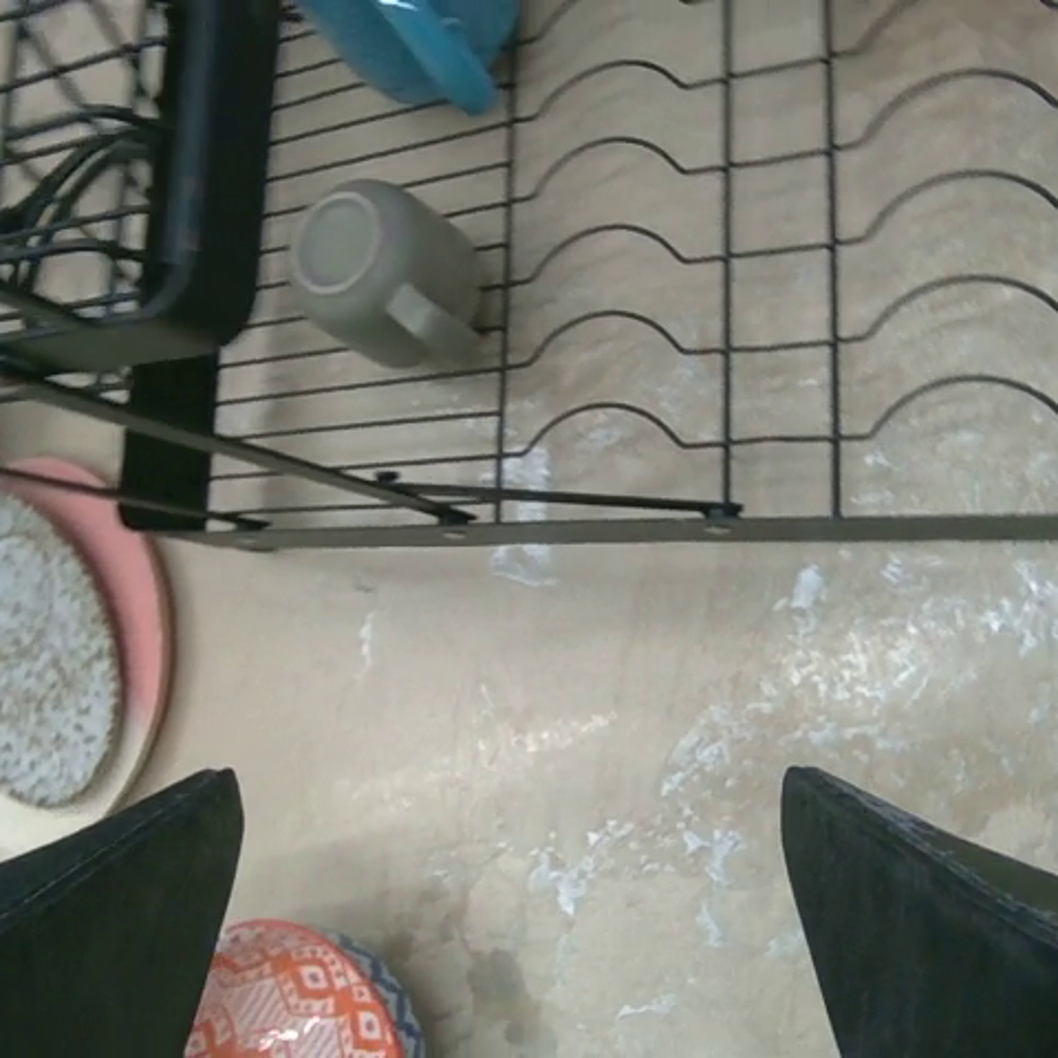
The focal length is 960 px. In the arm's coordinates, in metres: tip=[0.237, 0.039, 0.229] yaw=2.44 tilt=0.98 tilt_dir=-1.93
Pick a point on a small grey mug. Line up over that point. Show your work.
Small grey mug: pixel (382, 258)
Going straight down, the gripper lands at: (779, 729)
Gap right in the picture ≈ -0.117 m
Gap up in the picture ≈ 0.168 m
Picture right, in the arm's axes = (cos(yaw), sin(yaw)) = (cos(2.44), sin(2.44)) = (-0.764, 0.645)
Picture up, in the arm's axes = (-sin(yaw), cos(yaw)) = (-0.645, -0.764)
Move = gap right · picture right + gap up · picture up = -0.117 · (-0.764, 0.645) + 0.168 · (-0.645, -0.764) = (-0.019, -0.204) m
Goal = tip + move = (0.237, 0.039) + (-0.019, -0.204) = (0.218, -0.165) m
Length of the move = √((-0.019)² + (-0.204)²) = 0.205 m
Lined up before the move (within 0.02 m)? 0.205 ≥ 0.02, so no
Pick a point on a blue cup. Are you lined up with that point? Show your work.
Blue cup: pixel (435, 54)
Going straight down, the gripper lands at: (779, 729)
Gap right in the picture ≈ -0.093 m
Gap up in the picture ≈ 0.238 m
Picture right, in the arm's axes = (cos(yaw), sin(yaw)) = (cos(2.44), sin(2.44)) = (-0.764, 0.645)
Picture up, in the arm's axes = (-sin(yaw), cos(yaw)) = (-0.645, -0.764)
Move = gap right · picture right + gap up · picture up = -0.093 · (-0.764, 0.645) + 0.238 · (-0.645, -0.764) = (-0.082, -0.242) m
Goal = tip + move = (0.237, 0.039) + (-0.082, -0.242) = (0.155, -0.203) m
Length of the move = √((-0.082)² + (-0.242)²) = 0.256 m
Lined up (within 0.02 m)? 0.256 ≥ 0.02, so no
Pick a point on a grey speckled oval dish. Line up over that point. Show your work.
Grey speckled oval dish: pixel (18, 629)
Going straight down, the gripper lands at: (779, 729)
Gap right in the picture ≈ -0.380 m
Gap up in the picture ≈ 0.047 m
Picture right, in the arm's axes = (cos(yaw), sin(yaw)) = (cos(2.44), sin(2.44)) = (-0.764, 0.645)
Picture up, in the arm's axes = (-sin(yaw), cos(yaw)) = (-0.645, -0.764)
Move = gap right · picture right + gap up · picture up = -0.380 · (-0.764, 0.645) + 0.047 · (-0.645, -0.764) = (0.260, -0.281) m
Goal = tip + move = (0.237, 0.039) + (0.260, -0.281) = (0.497, -0.242) m
Length of the move = √(0.260² + (-0.281)²) = 0.383 m
Lined up before the move (within 0.02 m)? 0.383 ≥ 0.02, so no
